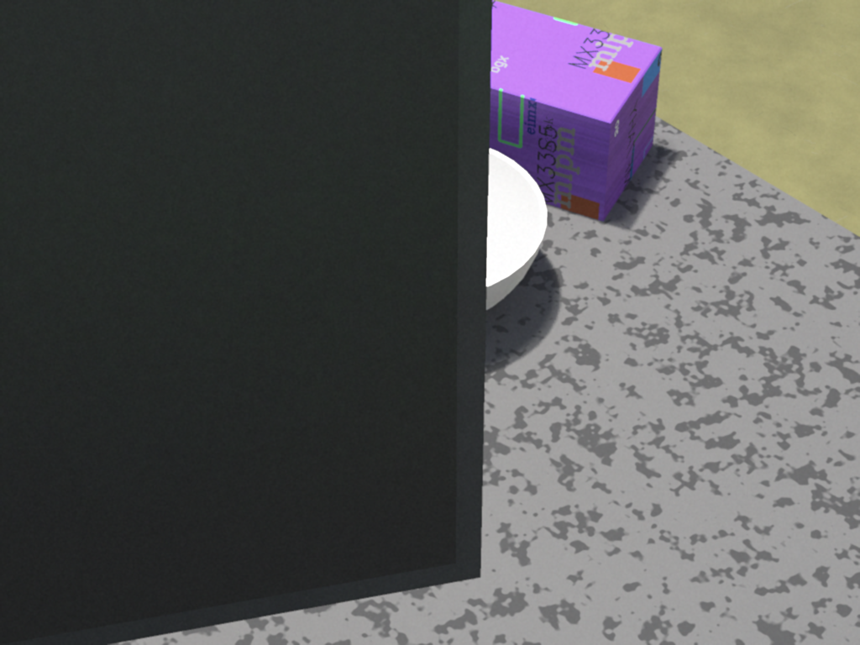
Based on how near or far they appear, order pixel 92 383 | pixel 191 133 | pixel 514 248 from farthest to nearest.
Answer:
pixel 514 248 → pixel 92 383 → pixel 191 133

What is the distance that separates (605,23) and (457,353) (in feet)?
5.798

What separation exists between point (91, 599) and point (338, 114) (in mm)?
204

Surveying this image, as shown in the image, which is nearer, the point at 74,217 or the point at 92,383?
the point at 74,217

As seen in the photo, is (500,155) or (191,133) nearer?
(191,133)

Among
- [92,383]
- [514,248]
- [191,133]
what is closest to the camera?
[191,133]

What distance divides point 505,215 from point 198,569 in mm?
405

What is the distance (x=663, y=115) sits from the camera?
216.8 centimetres

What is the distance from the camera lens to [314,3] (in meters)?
0.479

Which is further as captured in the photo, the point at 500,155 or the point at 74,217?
the point at 500,155

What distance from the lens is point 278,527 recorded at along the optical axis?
615 mm

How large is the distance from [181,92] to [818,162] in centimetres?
169.5

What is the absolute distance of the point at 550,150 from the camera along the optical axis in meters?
1.001

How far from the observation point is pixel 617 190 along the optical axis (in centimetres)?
102.4

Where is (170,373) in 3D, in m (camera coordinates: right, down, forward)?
(-0.076, 0.015, 0.557)

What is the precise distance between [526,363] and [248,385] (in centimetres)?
38.9

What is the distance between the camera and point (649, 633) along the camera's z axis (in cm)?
82.5

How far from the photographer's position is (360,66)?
0.495 m

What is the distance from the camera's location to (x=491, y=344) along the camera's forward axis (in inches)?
37.48

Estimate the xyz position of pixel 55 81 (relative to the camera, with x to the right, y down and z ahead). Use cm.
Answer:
(-9.4, -6.1, 47.8)

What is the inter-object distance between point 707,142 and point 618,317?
120.4 cm

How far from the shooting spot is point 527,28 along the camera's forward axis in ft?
3.372

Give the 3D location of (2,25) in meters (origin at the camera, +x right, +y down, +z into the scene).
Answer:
(-0.104, -0.072, 0.463)
